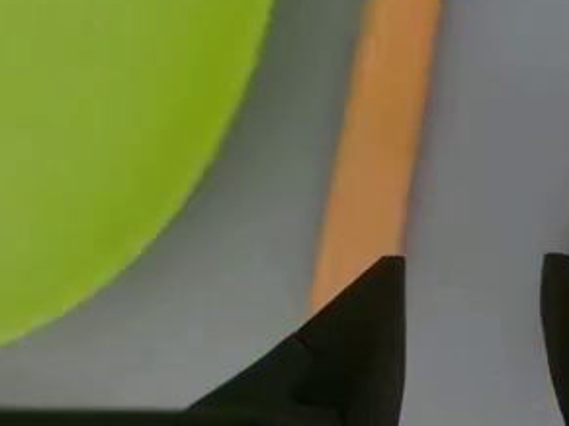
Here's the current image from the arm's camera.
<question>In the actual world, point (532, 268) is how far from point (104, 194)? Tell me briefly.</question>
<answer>Point (532, 268) and point (104, 194) are 98 mm apart.</answer>
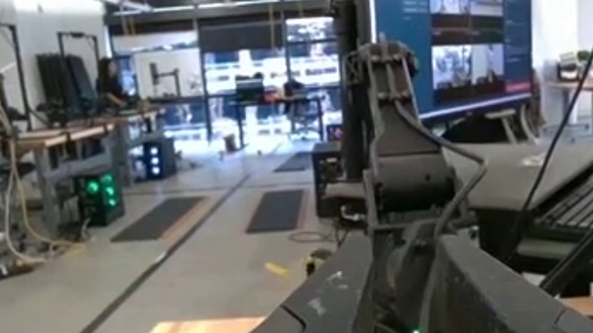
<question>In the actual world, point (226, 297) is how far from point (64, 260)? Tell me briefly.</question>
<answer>Point (226, 297) and point (64, 260) are 1498 mm apart.</answer>
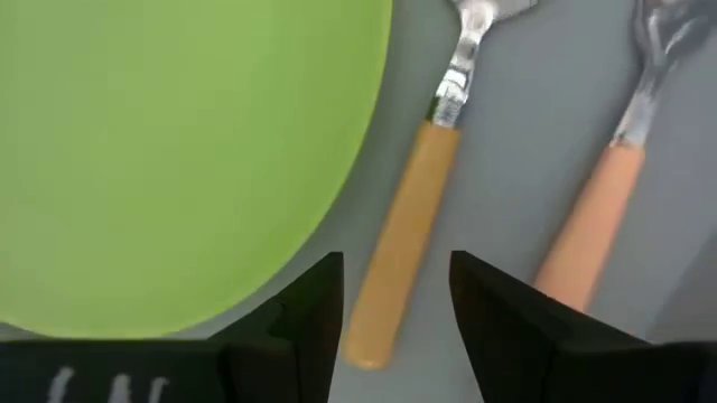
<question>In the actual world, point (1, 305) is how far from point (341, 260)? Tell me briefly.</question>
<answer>Point (1, 305) and point (341, 260) are 157 mm apart.</answer>
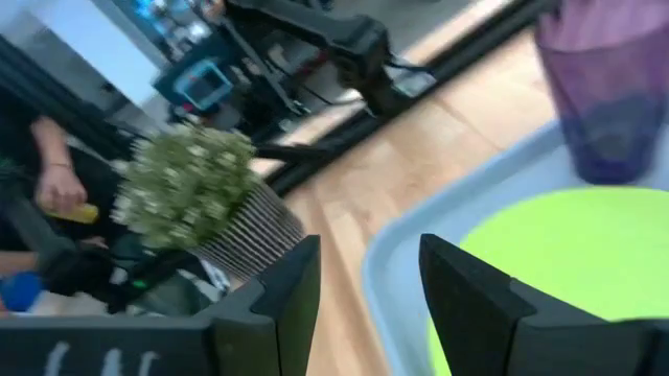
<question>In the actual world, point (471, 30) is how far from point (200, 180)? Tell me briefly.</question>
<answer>Point (471, 30) and point (200, 180) are 479 mm apart.</answer>
